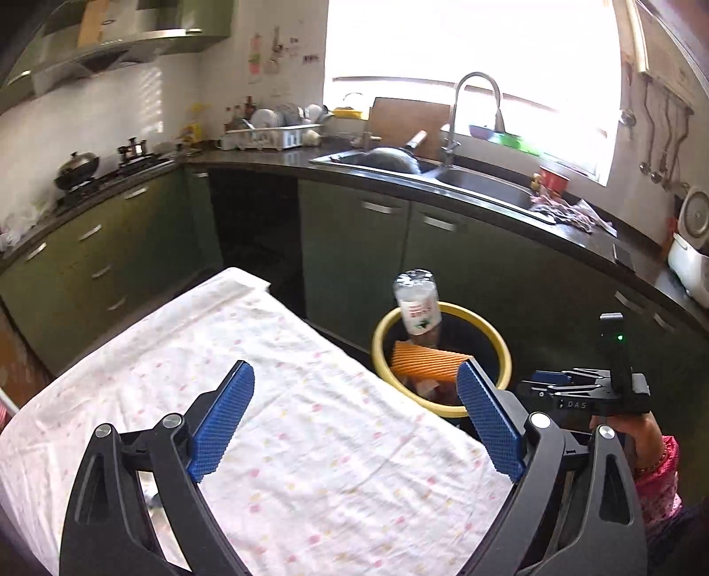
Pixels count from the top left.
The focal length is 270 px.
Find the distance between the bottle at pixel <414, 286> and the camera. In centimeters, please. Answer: about 41.2 cm
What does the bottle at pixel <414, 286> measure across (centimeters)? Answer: about 6.2 cm
